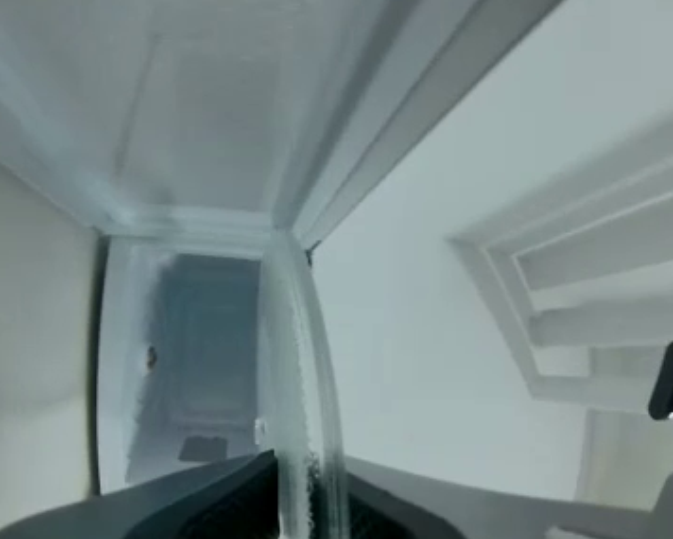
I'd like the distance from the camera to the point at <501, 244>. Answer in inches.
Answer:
approx. 38.7 inches
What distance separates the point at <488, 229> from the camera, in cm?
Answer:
approx. 87.5 centimeters
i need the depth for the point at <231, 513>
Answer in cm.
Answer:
approx. 5.9 centimeters
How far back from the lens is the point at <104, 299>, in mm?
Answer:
approx. 235 millimeters
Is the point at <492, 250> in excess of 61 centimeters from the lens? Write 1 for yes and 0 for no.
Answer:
1
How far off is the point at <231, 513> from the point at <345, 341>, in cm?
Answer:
approx. 64.7 centimeters
